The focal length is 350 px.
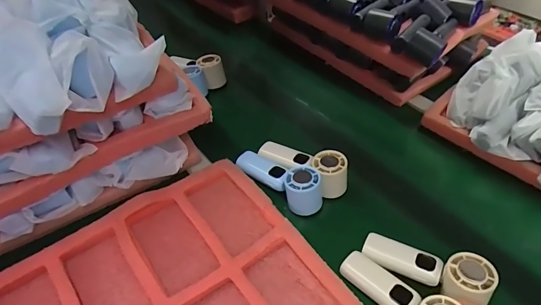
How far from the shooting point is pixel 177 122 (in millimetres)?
533

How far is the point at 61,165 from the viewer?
453 millimetres

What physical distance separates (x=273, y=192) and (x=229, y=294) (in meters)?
0.175

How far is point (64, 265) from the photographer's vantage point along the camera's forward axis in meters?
0.458

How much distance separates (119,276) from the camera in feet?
1.469

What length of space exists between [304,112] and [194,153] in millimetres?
445

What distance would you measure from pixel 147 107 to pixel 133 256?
0.216 meters

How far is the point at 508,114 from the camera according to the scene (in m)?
0.590

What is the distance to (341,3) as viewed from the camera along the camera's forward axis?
741 mm

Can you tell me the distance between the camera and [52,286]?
17.06 inches

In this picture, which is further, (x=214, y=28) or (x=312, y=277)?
(x=214, y=28)

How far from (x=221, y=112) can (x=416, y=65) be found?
47.0cm

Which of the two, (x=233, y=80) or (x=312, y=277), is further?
(x=233, y=80)

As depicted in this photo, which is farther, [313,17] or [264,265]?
[313,17]

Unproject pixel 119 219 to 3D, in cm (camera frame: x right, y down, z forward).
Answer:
(-21.4, 9.6, 49.4)

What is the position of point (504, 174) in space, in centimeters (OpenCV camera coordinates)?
(40.4, 3.8, 60.1)

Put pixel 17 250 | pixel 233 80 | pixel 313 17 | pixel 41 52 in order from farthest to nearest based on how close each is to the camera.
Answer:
1. pixel 233 80
2. pixel 313 17
3. pixel 17 250
4. pixel 41 52

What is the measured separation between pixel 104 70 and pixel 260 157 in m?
0.273

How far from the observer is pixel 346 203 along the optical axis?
1.830 ft

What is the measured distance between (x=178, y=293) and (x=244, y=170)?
21.6 centimetres

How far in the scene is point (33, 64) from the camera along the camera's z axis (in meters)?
0.418

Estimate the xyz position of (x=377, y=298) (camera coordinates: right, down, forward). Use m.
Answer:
(0.130, 0.178, 0.424)

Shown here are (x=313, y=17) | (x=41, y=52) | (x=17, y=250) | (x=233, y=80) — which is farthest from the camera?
(x=233, y=80)
